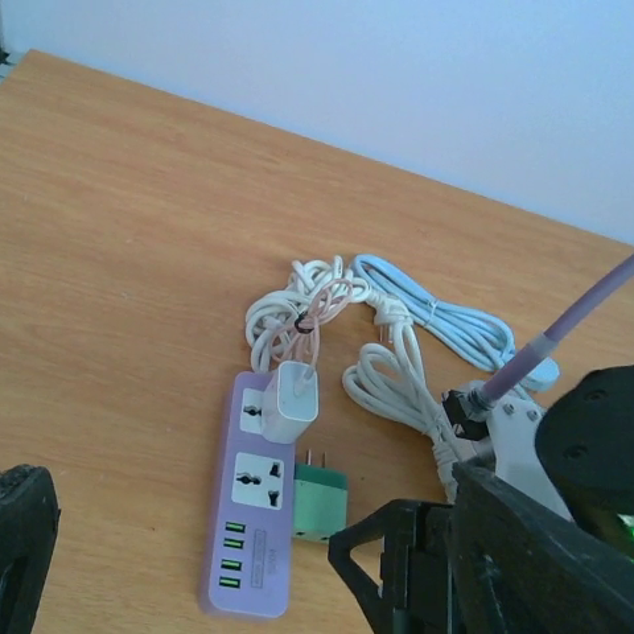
If the image were displayed upside down on a monitor, which of the purple plastic power strip or the pale white plug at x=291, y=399 would a viewer see further up the screen? the purple plastic power strip
If the photo is cropped starting at the lower edge, would the purple plastic power strip be removed before the pale white plug? yes
